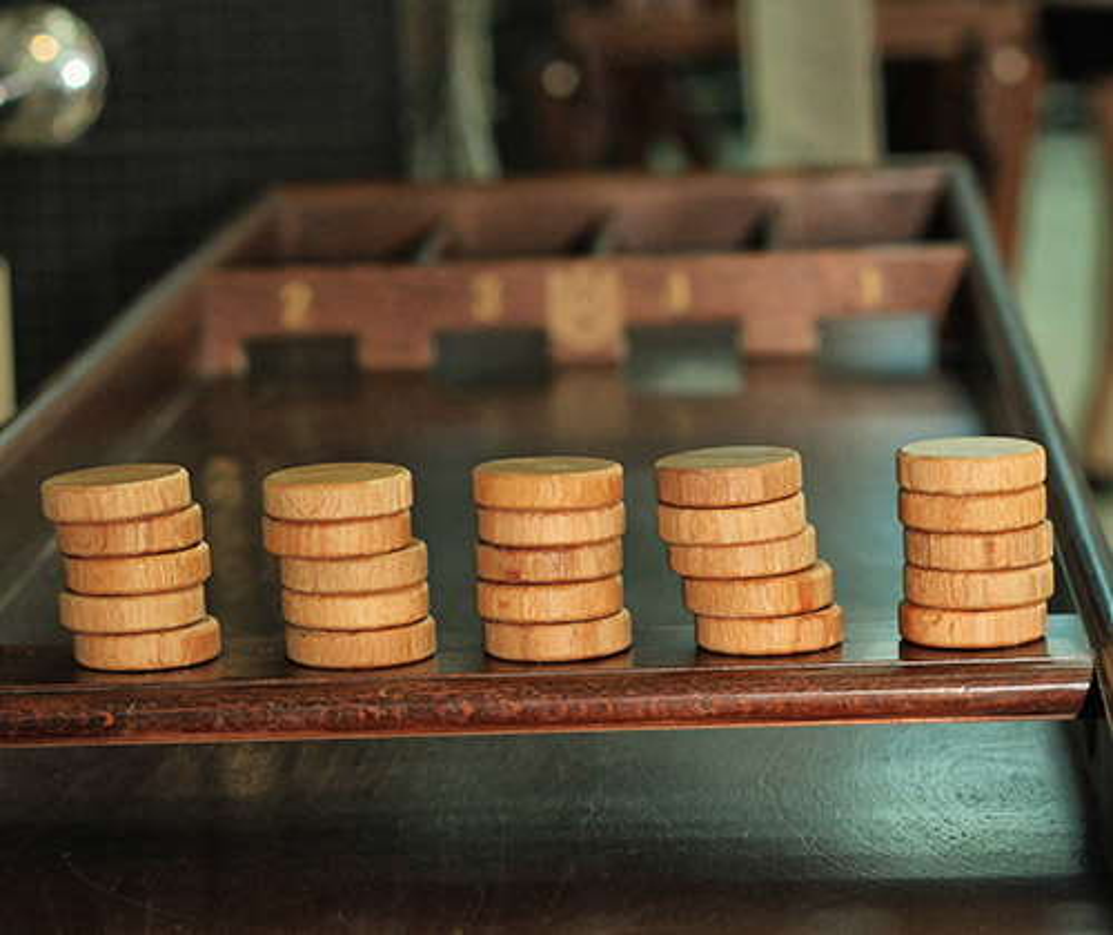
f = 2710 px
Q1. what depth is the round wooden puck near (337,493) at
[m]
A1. 0.937 m

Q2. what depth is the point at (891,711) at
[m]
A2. 0.913 m

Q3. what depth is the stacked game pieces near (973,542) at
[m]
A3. 0.928 m

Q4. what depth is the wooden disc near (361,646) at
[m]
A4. 0.942 m

